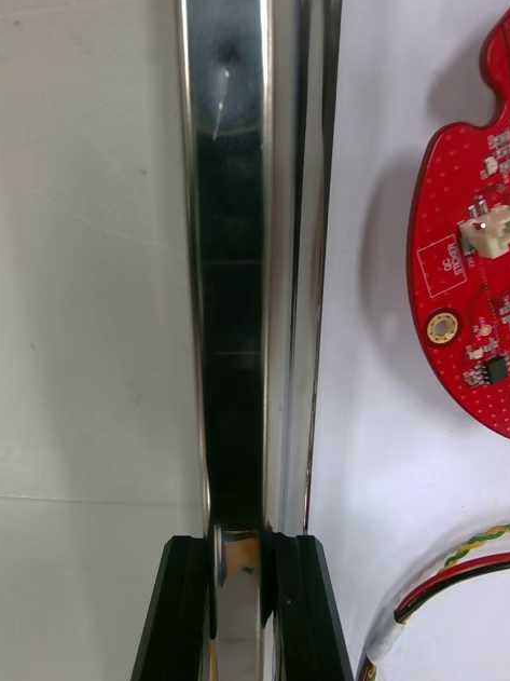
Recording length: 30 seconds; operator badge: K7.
(1) Distance of the spot at pixel (90, 24) from the lens, in cm? Leave out the unit.
Solution: 7.6
(2) From this vantage point, how far off is the spot at pixel (74, 516), in cm? Leave out the unit.
Solution: 12.3
(3) is the red circuit board at (469, 267) behind the spot at pixel (127, 531) depth-wise
Solution: no
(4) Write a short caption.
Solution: A robot gripper at a shiny metal strip, with a red circuit board and colored wires to the right.
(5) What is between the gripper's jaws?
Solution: A shiny metal strip
(6) What is the depth value of the spot at pixel (419, 81), in cm? Leave out the unit.
Solution: 7.7
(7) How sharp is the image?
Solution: Slightly soft and grainy
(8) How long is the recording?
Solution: The recording is 30 seconds long.
